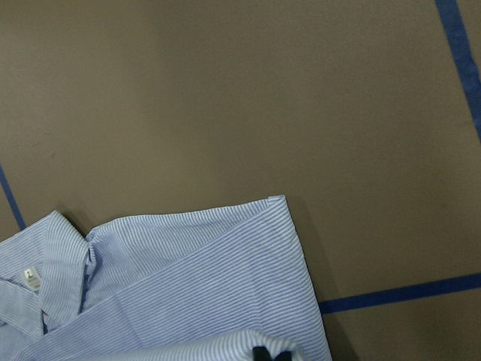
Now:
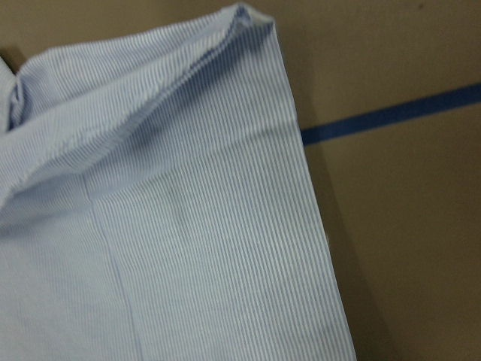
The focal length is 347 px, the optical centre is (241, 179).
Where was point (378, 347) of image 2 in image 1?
out of view
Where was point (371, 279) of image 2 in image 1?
out of view
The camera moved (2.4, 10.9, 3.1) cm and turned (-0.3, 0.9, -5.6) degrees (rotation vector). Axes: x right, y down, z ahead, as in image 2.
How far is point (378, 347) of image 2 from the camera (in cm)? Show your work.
Match in image 1: out of view, so can't triangulate
Estimated depth ≈ 21.8 cm
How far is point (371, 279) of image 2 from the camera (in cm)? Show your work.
Match in image 1: out of view, so can't triangulate
Estimated depth ≈ 21.4 cm
